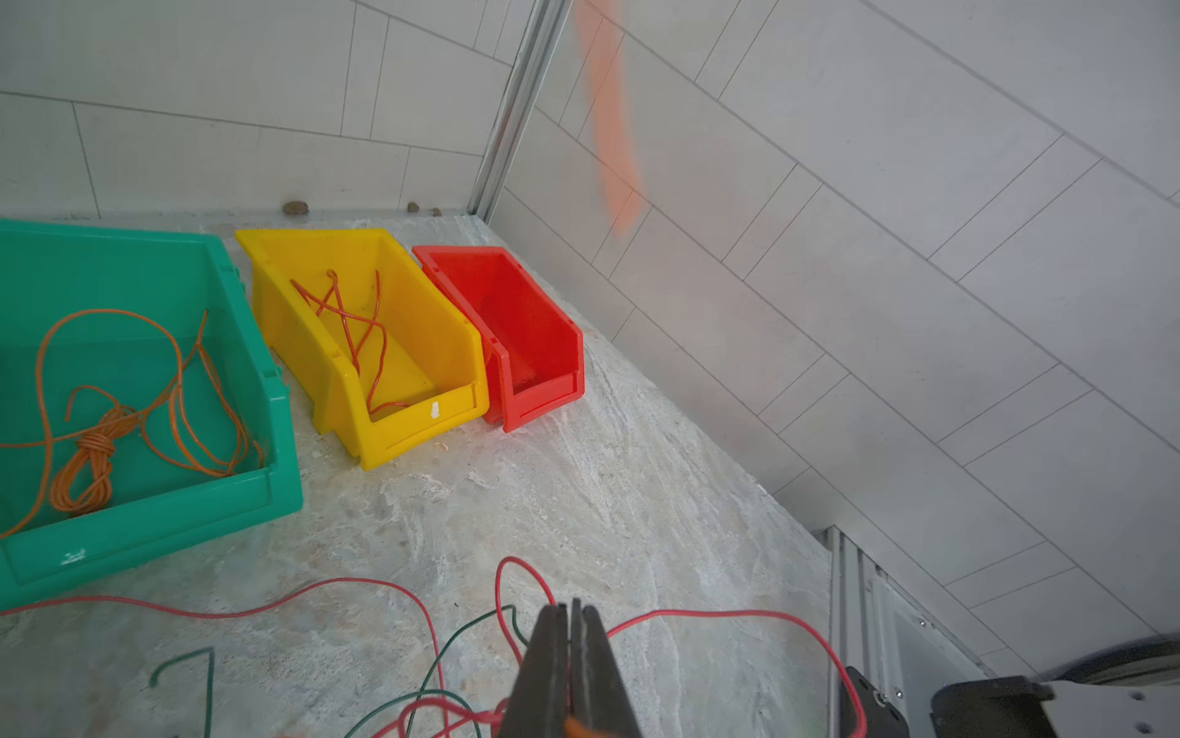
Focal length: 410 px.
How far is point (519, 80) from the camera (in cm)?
57.8
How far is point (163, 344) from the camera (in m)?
0.287
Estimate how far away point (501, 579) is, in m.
0.301
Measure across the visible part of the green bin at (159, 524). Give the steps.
Actual span ≈ 18.2 cm
Edges: (152, 231), (152, 559)
Apparent span = 559 − 231 = 328 px
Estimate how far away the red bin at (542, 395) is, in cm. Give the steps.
Actual span ≈ 18.0 cm
Edges: (478, 247), (548, 411)
Apparent span = √((548 − 478)² + (411 − 247)²) = 178 px
Distance from the camera = focal length × actual span ÷ apparent span = 410 × 18.0 ÷ 178 = 41.5 cm
